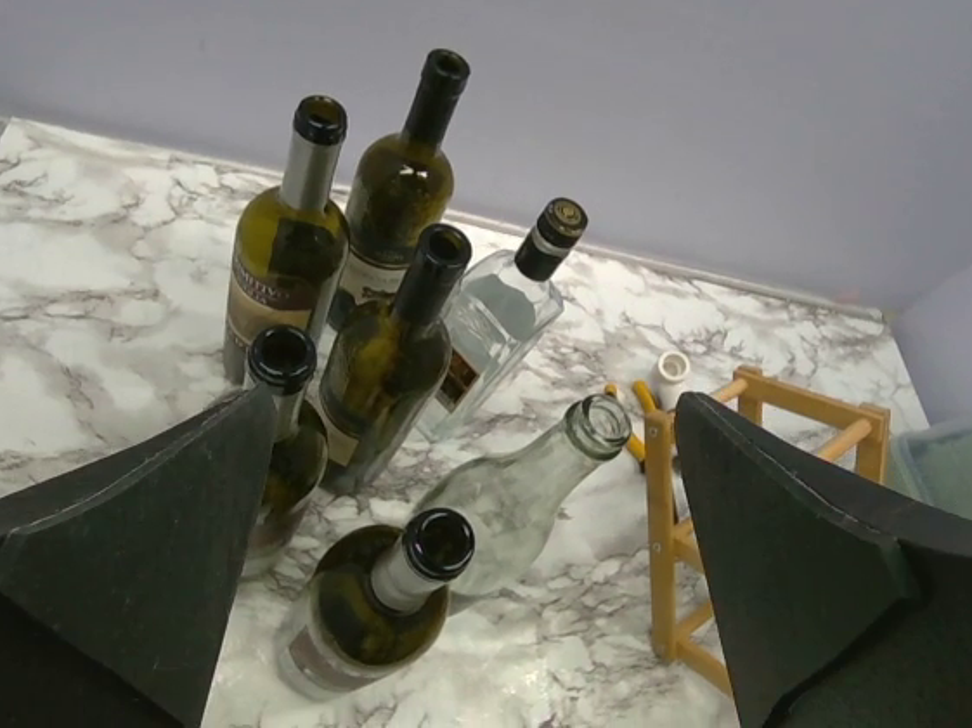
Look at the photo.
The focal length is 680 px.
The side of the gripper that the dark green wine bottle near x=369, y=611 is on is the left.
To be level with the dark green wine bottle near x=369, y=611, the gripper must still advance 2.1 cm.
